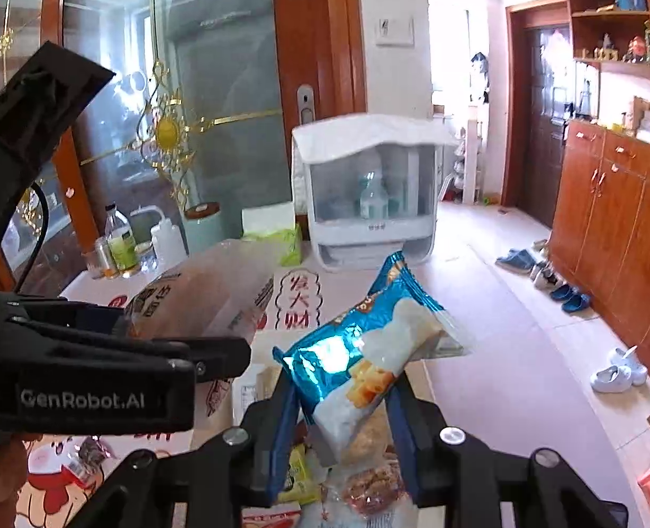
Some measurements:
Prompt: What's nearer the camera in this picture, the spot at pixel x=540, y=245 or the spot at pixel x=110, y=328?
Response: the spot at pixel x=110, y=328

Prompt: Checking: how far is the spot at pixel x=474, y=153 from my camera right now?
Response: roughly 110.2 inches

Prompt: How far back from the lens is the spot at pixel x=182, y=117?
Response: roughly 26.7 inches

Prompt: Are the camera and the spot at pixel x=403, y=181 separated by more than 11 inches? (Y/N)
Response: Y

Prompt: Tell me how far into the scene the spot at pixel x=560, y=127 sits, measured from the camera.
Response: roughly 79.7 inches

Prompt: Say the depth of the spot at pixel x=301, y=15.
Response: roughly 22.1 inches

Prompt: Taking depth into account, what's the distance between the spot at pixel x=560, y=127 and the spot at pixel x=110, y=328?
Response: roughly 120.7 inches

